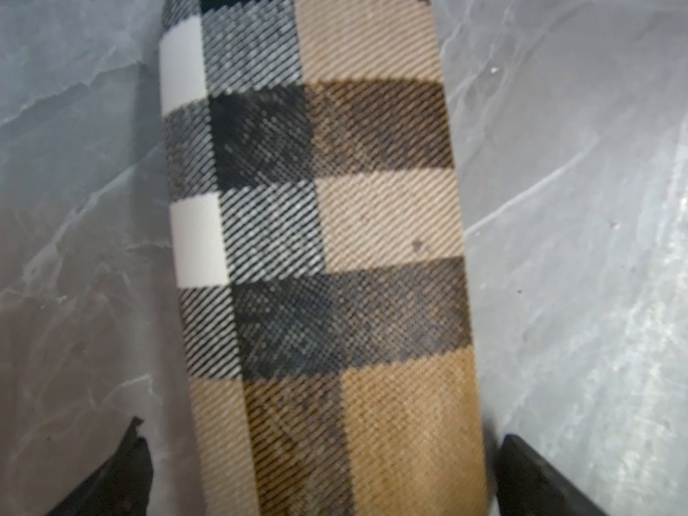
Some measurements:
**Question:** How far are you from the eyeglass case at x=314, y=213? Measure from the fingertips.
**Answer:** Close to 0.06 m.

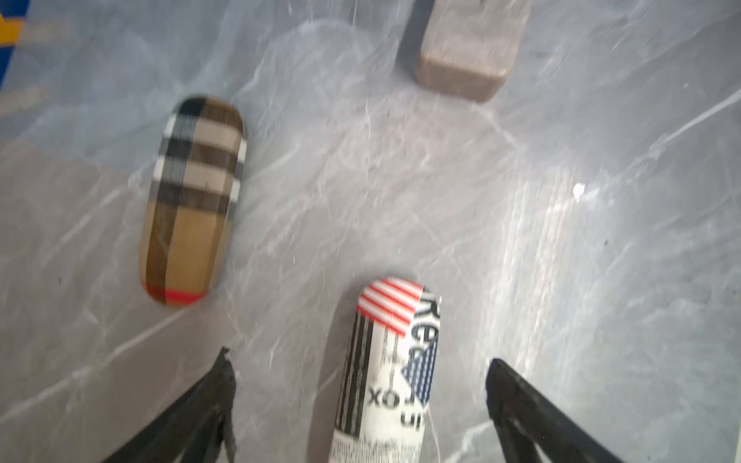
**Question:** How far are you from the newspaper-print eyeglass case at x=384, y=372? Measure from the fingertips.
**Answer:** Close to 0.08 m.

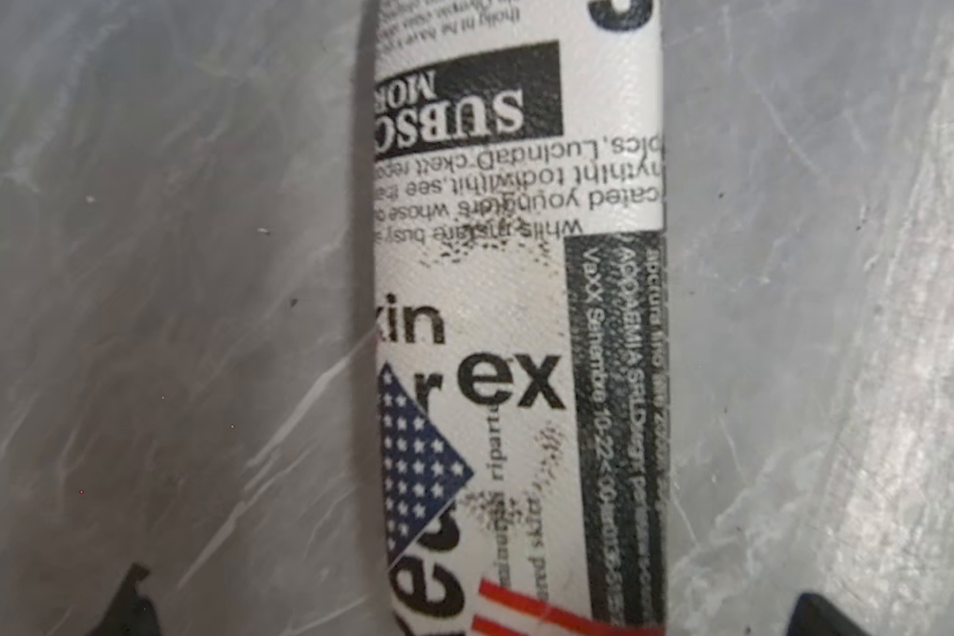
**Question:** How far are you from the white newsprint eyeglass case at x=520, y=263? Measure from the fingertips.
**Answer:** Close to 0.06 m.

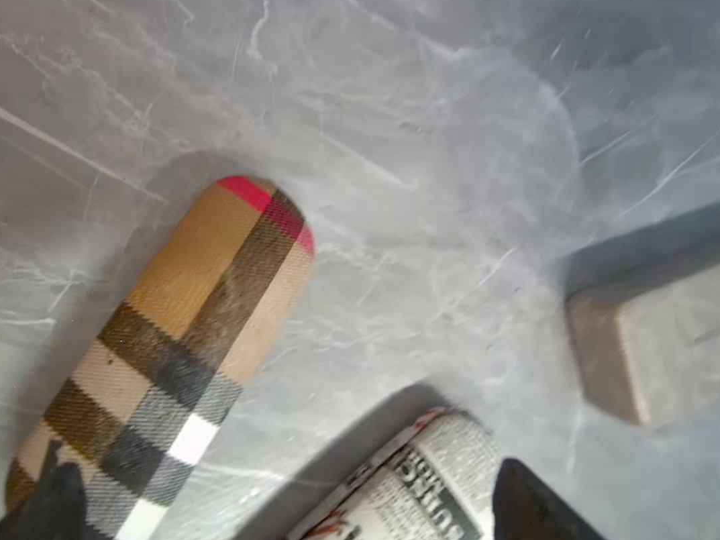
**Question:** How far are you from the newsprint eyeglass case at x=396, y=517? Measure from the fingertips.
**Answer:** Close to 0.13 m.

